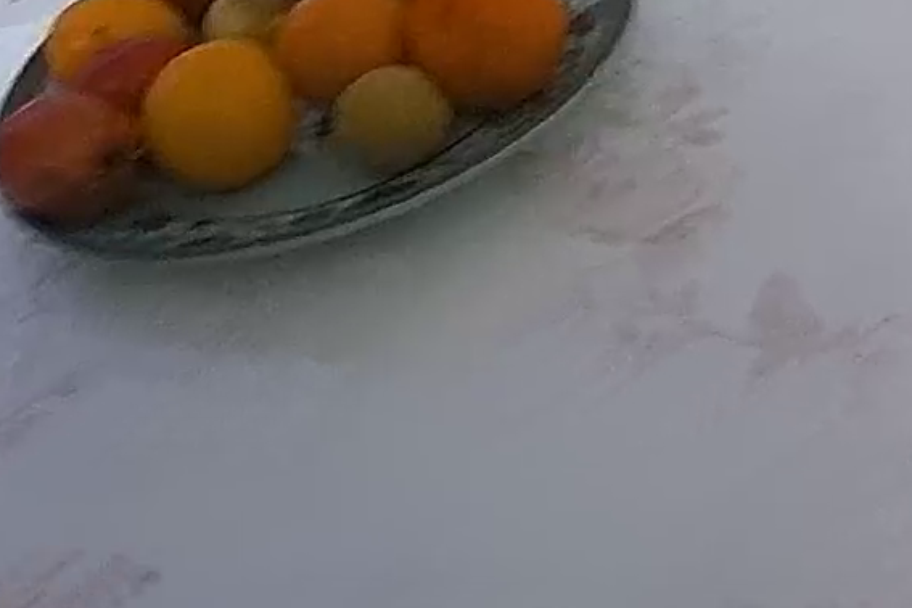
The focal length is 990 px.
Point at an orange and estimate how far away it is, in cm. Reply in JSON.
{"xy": [222, 111], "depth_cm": 21.1}
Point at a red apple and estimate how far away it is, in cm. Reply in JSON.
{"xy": [61, 148], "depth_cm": 20.8}
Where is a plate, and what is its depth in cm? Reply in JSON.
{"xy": [303, 192], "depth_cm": 22.2}
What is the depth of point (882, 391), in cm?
15.5
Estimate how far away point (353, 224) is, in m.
0.191
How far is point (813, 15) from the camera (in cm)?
21.9
